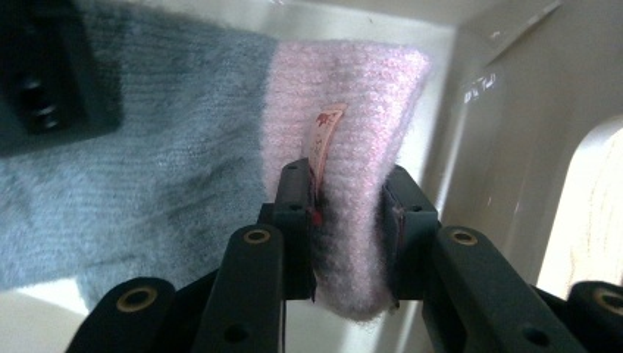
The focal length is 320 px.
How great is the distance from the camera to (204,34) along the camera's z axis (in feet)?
0.446

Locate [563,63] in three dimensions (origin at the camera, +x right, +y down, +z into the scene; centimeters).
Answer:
(10.7, -4.8, 13.4)

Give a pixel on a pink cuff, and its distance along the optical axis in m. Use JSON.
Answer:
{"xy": [346, 94], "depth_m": 0.100}

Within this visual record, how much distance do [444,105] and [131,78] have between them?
129 millimetres

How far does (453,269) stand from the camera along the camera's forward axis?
0.062 m

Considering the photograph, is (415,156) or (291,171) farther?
(415,156)

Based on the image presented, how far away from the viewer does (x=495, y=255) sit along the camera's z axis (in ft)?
0.214

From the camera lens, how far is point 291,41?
13.3cm

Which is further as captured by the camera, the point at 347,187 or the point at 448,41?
the point at 448,41

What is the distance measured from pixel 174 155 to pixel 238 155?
0.027 meters

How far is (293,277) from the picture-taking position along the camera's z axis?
0.257 ft

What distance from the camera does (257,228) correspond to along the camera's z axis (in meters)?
0.073

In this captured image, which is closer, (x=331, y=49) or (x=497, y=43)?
(x=331, y=49)

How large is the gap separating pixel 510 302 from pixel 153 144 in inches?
5.05

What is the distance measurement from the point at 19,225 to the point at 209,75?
0.104m

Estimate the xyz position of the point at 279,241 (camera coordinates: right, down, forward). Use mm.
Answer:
(-7, 14, 69)

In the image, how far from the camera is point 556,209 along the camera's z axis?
0.437ft

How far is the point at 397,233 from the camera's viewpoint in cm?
7.8
